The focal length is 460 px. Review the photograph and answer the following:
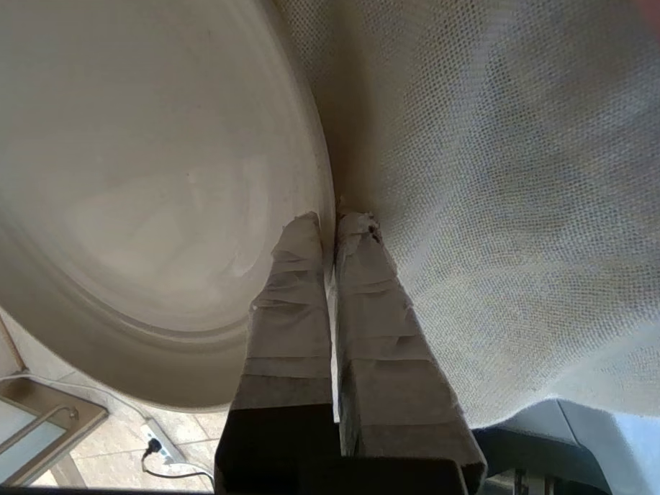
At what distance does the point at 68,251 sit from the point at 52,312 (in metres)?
0.03

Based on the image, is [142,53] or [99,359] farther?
[99,359]

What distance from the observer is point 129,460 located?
141.2 cm

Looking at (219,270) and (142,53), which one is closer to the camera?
(142,53)

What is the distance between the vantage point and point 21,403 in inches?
55.80

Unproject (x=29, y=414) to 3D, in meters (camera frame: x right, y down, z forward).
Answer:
(-0.950, 0.528, 1.380)

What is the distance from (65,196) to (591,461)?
0.45m

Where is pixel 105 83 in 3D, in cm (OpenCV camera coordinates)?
(-8.9, -6.5, 17.6)

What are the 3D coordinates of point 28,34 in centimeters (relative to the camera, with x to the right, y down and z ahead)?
(-11.8, -8.3, 17.1)

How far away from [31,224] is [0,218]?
1.4 cm

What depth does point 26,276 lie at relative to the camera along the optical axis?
21.4 cm

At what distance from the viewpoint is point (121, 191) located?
0.20m

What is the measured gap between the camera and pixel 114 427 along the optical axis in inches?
53.66

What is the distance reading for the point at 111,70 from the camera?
6.71 inches

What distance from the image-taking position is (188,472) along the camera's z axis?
1.22 m

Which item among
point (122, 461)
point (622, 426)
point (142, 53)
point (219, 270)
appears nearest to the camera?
point (142, 53)

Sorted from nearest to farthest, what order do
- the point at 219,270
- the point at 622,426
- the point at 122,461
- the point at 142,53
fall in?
the point at 142,53 → the point at 219,270 → the point at 622,426 → the point at 122,461

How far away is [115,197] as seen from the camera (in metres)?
0.20

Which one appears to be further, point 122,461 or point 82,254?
point 122,461

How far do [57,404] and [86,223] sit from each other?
4.914 ft

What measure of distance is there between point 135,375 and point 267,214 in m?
0.10

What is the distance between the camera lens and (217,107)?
15.8 cm

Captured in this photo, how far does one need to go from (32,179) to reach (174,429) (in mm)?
1148
